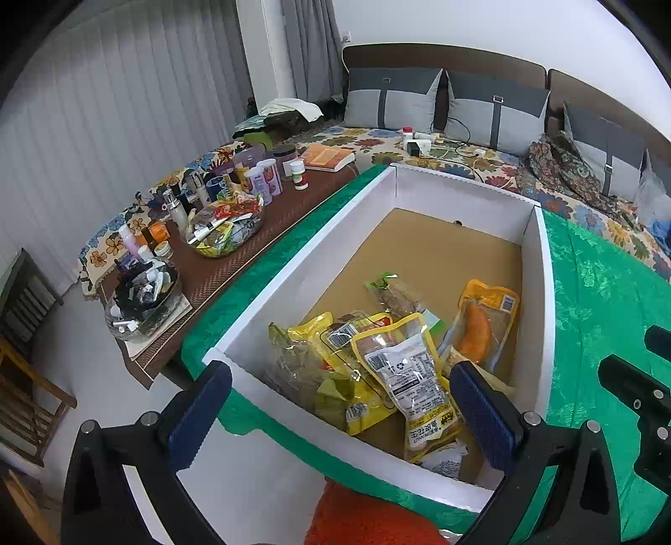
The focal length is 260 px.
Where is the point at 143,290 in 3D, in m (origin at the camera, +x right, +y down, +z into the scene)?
(-0.449, 0.004, 0.477)

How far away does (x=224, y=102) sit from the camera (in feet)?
6.847

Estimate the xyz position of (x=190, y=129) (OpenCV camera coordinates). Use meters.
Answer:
(-1.502, -1.613, 1.952)

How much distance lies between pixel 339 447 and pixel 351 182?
610 mm

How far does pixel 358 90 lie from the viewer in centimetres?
118.1

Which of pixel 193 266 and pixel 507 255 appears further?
pixel 193 266

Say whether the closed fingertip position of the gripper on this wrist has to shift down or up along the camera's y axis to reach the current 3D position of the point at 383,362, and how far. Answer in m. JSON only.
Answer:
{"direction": "down", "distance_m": 0.039}

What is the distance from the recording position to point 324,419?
229 millimetres

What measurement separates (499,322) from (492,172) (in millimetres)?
792

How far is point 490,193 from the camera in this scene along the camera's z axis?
39.8 centimetres

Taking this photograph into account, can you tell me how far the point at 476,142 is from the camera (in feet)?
3.322

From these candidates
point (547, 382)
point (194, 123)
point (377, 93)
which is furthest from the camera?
point (194, 123)

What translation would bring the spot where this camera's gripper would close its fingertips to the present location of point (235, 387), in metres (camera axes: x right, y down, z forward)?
(-0.091, 0.053, 0.076)

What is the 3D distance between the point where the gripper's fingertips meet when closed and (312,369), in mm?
116

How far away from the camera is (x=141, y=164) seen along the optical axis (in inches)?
66.14

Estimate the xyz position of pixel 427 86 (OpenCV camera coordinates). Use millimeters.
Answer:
(482, -1090, 1023)

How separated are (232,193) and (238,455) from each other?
988mm

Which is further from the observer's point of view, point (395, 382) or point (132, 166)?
point (132, 166)

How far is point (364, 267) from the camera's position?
0.429 meters

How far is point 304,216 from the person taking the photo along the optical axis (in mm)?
741

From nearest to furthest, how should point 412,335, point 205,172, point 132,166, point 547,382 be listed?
1. point 547,382
2. point 412,335
3. point 205,172
4. point 132,166

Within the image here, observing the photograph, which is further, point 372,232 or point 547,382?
point 372,232

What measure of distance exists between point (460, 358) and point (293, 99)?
1590 mm

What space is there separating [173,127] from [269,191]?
6.996 ft

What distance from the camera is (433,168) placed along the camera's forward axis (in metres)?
0.878

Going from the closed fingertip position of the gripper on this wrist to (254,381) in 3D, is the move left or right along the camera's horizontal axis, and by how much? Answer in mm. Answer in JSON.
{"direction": "left", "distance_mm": 72}

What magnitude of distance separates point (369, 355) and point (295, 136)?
4.812ft
